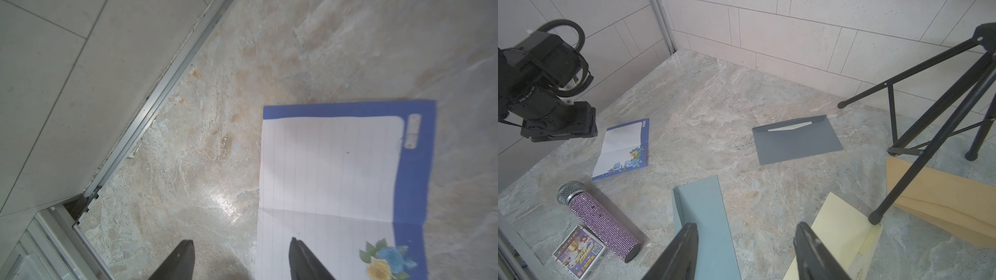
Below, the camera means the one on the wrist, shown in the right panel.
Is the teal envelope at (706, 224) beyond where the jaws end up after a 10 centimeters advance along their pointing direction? yes
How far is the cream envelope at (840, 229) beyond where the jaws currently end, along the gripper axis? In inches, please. 7.4 inches
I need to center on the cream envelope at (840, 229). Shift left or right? right
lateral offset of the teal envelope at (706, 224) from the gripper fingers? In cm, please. 8.4 centimeters left
